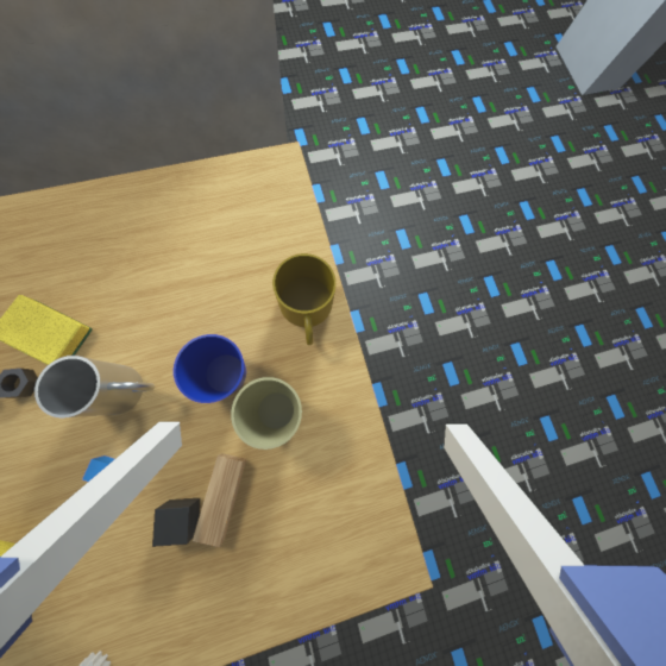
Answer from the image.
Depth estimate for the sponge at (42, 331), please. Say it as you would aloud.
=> forty-four centimetres
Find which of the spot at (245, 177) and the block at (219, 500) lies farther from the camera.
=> the spot at (245, 177)
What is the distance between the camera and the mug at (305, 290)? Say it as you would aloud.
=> fifty centimetres
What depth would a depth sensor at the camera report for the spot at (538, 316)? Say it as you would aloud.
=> one hundred fifty-four centimetres
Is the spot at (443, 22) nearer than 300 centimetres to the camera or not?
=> yes
